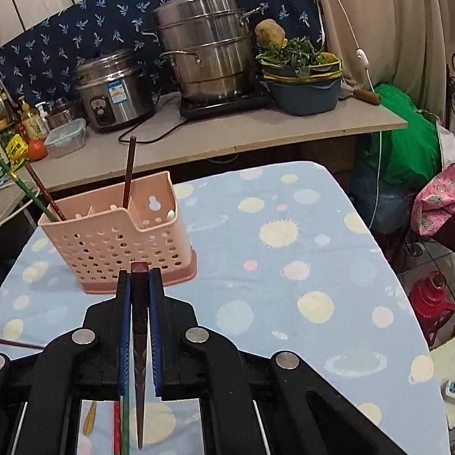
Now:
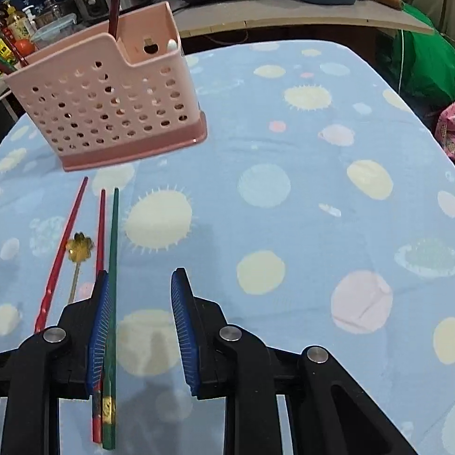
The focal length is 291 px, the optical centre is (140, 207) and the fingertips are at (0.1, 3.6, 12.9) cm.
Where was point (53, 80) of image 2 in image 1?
[80, 234]
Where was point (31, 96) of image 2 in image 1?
[62, 241]
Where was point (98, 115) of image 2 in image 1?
[114, 260]
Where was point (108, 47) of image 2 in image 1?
[124, 217]
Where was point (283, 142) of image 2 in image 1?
[253, 280]
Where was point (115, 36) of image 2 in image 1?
[127, 203]
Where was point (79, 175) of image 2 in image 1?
[96, 297]
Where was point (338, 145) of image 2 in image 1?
[295, 279]
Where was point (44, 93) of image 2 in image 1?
[73, 241]
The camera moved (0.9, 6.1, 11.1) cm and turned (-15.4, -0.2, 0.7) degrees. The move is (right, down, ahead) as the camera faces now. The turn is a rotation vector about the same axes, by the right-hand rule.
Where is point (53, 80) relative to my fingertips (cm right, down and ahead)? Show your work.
Same point in image 1: (80, 234)
Lens distortion: too large to triangulate
Estimated depth ≈ 25.7 cm
Right of the camera ≈ -8.6 cm
Down from the camera ≈ -12.5 cm
Offset = (right, down, depth) - fingertips = (-8.6, -12.5, 25.7) - (0.1, 3.6, 12.9) = (-8.7, -16.1, 12.8) cm
Would the fingertips close on that exact spot? no
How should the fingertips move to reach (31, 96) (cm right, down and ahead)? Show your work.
Same point in image 1: (62, 241)
Lens distortion: too large to triangulate
Estimated depth ≈ 27.8 cm
Right of the camera ≈ -11.6 cm
Down from the camera ≈ -11.8 cm
Offset = (right, down, depth) - fingertips = (-11.6, -11.8, 27.8) - (0.1, 3.6, 12.9) = (-11.7, -15.4, 14.9) cm
Would the fingertips close on that exact spot? no
